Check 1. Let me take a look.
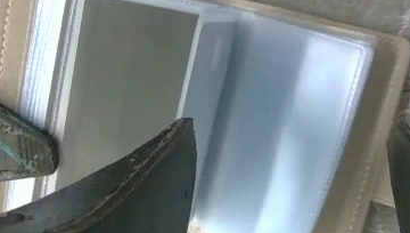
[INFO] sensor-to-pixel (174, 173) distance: 12.5 cm
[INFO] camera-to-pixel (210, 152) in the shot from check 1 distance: 20.4 cm
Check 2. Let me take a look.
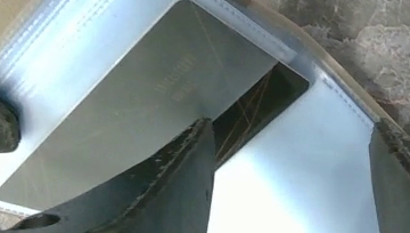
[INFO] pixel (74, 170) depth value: 15.8 cm
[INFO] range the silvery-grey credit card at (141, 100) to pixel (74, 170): 3.2 cm
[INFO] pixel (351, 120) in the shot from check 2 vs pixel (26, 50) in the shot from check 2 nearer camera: pixel (26, 50) in the shot from check 2
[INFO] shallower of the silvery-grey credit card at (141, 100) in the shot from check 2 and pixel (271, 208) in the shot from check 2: the silvery-grey credit card at (141, 100) in the shot from check 2
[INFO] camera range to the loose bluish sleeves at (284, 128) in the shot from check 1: 18.5 cm
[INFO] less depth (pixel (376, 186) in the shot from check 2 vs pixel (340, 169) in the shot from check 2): pixel (376, 186) in the shot from check 2
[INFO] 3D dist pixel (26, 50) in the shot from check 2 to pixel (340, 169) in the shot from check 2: 9.9 cm
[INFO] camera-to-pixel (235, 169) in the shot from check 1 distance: 19.7 cm
